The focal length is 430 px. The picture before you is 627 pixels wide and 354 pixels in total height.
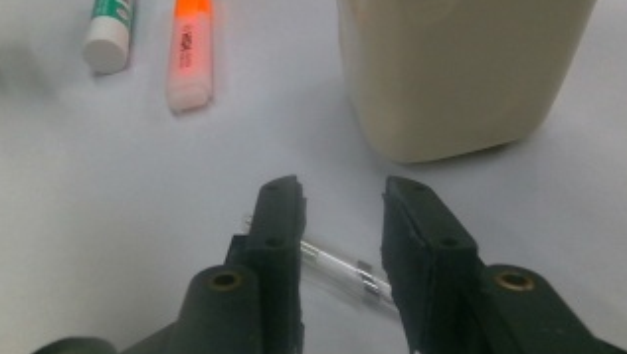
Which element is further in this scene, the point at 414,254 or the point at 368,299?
the point at 368,299

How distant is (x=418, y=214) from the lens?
0.09 m

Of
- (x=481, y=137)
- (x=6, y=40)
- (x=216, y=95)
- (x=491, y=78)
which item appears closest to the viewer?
(x=491, y=78)

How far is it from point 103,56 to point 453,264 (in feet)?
0.85

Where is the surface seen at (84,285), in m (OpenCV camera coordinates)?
(-0.098, 0.047, 0.181)

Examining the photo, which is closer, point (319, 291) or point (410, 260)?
point (410, 260)

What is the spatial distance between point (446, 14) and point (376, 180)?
0.263 ft

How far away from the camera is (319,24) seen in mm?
273

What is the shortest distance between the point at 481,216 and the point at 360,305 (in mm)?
61

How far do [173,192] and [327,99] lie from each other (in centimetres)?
9.2

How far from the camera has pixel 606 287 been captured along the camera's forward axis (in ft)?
0.49

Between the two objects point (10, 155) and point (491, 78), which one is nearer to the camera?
point (491, 78)

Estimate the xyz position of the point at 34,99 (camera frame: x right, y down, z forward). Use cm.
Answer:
(-17.8, -4.9, 27.0)

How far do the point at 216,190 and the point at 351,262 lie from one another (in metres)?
0.07

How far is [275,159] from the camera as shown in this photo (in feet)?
0.69

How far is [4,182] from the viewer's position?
0.745ft

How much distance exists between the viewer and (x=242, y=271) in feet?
0.24

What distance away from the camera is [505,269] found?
0.242 feet

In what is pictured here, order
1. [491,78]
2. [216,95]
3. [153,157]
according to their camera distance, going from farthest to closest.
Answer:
1. [216,95]
2. [153,157]
3. [491,78]

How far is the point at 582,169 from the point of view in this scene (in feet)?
0.59

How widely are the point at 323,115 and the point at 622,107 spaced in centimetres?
13.8

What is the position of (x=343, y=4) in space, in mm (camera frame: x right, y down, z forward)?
(11, -65, 163)

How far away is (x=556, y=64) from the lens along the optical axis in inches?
6.13
